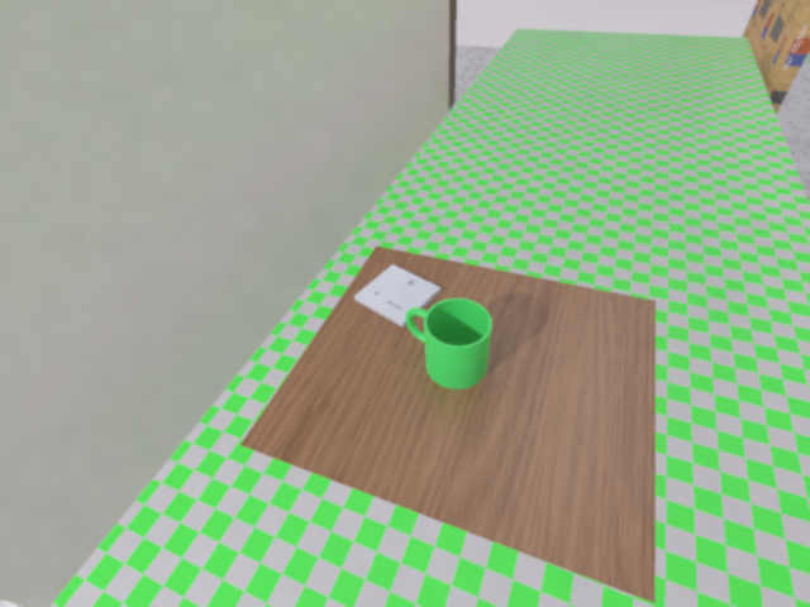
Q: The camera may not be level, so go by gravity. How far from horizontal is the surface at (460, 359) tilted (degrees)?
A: 90
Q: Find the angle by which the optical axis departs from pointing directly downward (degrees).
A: 45
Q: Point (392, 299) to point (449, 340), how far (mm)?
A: 111
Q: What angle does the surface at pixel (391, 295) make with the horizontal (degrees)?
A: 0
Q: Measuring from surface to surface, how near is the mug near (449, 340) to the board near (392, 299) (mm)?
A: 32
